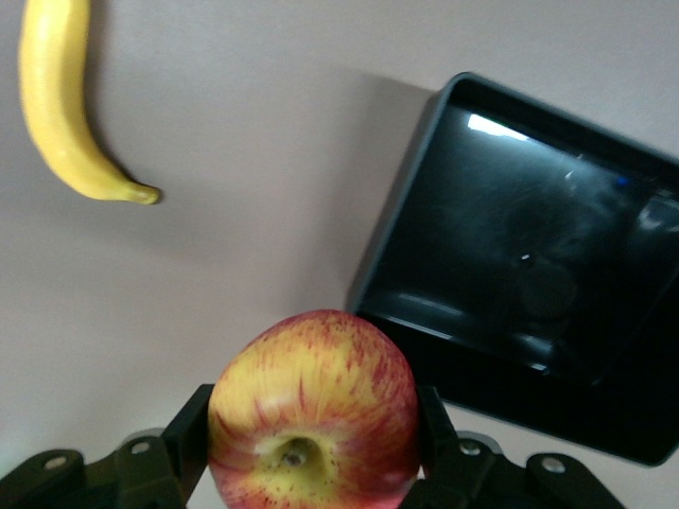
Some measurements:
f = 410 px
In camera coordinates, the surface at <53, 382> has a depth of 479 millimetres.
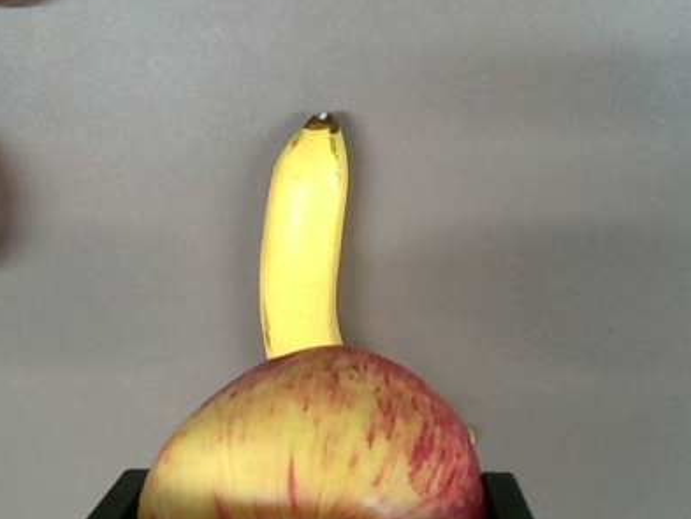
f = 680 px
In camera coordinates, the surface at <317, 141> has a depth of 303 millimetres.
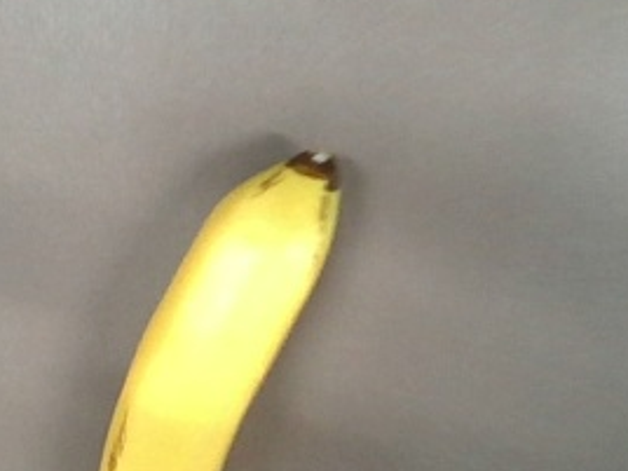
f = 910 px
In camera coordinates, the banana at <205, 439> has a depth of 258 millimetres.
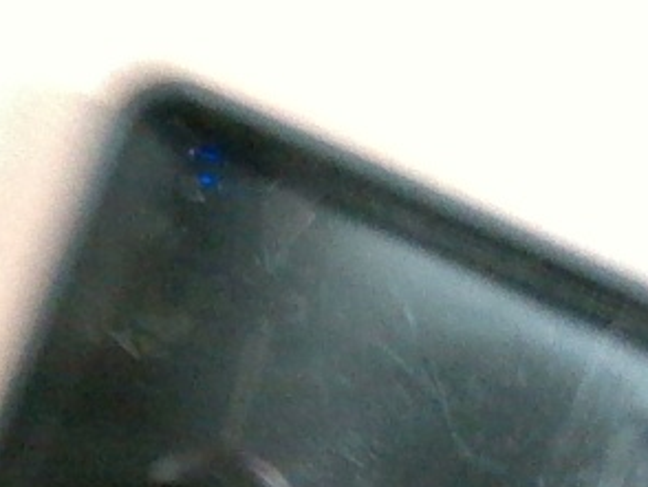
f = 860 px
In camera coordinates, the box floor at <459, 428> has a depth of 299 millimetres.
